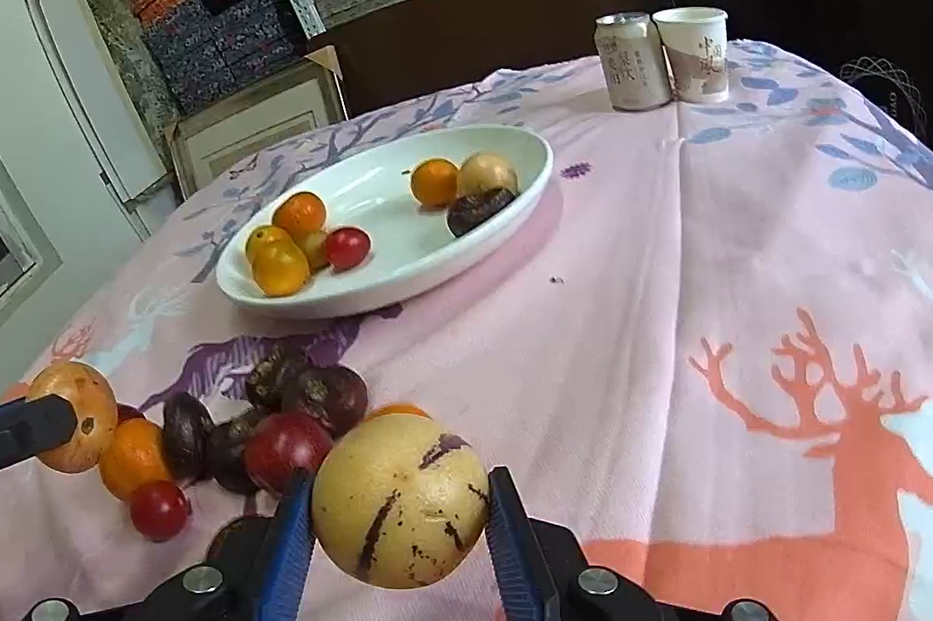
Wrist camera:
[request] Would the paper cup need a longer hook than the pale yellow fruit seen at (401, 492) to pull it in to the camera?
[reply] yes
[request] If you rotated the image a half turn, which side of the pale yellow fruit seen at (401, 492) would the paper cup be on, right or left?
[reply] left
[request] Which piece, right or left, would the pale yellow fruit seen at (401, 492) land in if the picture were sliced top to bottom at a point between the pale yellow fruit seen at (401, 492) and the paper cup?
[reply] left
